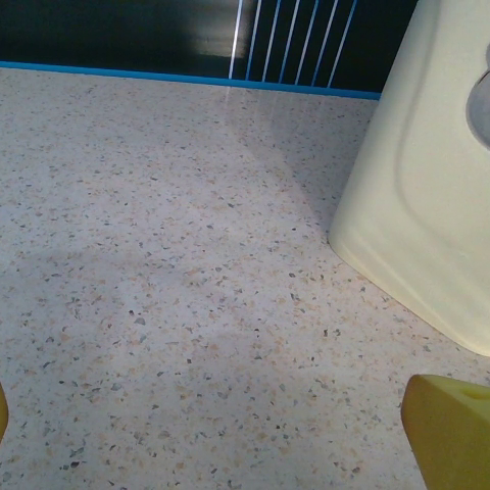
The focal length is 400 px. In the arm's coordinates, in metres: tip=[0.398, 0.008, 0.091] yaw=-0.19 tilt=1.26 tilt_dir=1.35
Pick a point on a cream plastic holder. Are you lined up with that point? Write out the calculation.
Cream plastic holder: pixel (441, 184)
Where the gripper would land if lowered vertically: below the image
Error right in the image ≈ 0.106 m
Error up in the image ≈ 0.103 m
Image right, in the arm's axes = (cos(yaw), sin(yaw)) = (cos(-0.19), sin(-0.19)) = (0.982, -0.189)
Image up, in the arm's axes = (-sin(yaw), cos(yaw)) = (0.189, 0.982)
Move = error right * image right + error up * image up = 0.106 * (0.982, -0.189) + 0.103 * (0.189, 0.982) = (0.124, 0.081) m
Goal = tip + move = (0.398, 0.008) + (0.124, 0.081) = (0.522, 0.089) m
Length of the move = sqrt(0.124^2 + 0.081^2) = 0.148 m
Lined up (within 0.02 m)? 0.148 >= 0.02, so no
